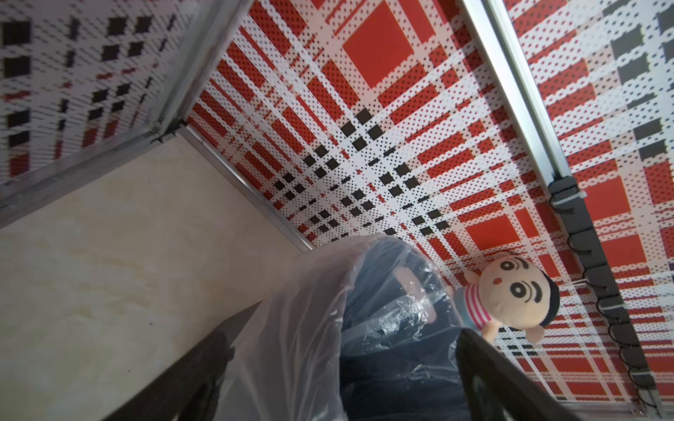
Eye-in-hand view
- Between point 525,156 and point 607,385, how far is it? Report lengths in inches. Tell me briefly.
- Taking depth into account, point 607,385 and point 525,156 are 28.1 in apart.
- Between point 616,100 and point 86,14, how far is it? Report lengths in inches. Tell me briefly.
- Taking depth into account, point 86,14 and point 616,100 are 22.0 in apart.
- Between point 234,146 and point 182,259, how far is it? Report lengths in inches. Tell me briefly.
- Taking depth into account, point 182,259 and point 234,146 are 9.0 in apart.
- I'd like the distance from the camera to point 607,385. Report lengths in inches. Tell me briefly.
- In this image, the depth of point 607,385 is roughly 24.3 in.
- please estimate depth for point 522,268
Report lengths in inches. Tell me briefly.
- In this image, the depth of point 522,268 is roughly 15.9 in.
